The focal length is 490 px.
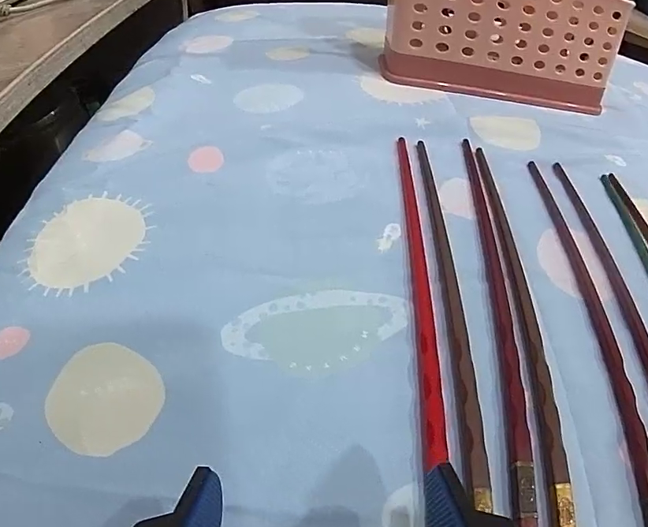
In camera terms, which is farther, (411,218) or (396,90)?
(396,90)

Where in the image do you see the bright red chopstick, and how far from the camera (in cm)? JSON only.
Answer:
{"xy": [418, 308], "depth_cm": 19.2}

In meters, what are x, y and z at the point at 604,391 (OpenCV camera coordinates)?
(0.114, 0.048, 0.168)

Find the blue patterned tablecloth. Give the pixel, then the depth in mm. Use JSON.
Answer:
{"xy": [162, 167], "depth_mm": 259}

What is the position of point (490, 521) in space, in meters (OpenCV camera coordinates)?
(0.035, 0.051, 0.084)

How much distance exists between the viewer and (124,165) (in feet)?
0.86

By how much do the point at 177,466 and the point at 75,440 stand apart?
41mm

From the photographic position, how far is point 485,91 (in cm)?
33.9

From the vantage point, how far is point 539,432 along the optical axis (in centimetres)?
15.6

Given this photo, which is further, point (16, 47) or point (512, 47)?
point (512, 47)

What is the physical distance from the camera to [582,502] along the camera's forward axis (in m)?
0.14

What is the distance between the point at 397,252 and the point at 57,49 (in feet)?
0.80

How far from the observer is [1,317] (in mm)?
185

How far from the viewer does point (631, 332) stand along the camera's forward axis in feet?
0.62

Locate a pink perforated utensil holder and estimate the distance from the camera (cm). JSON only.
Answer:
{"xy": [501, 24], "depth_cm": 30.6}

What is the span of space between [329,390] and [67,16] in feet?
1.14

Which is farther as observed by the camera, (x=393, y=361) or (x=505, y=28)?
(x=505, y=28)

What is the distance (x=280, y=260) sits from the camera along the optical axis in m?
0.21

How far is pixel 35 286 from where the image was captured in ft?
0.65

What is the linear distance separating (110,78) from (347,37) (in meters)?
0.28
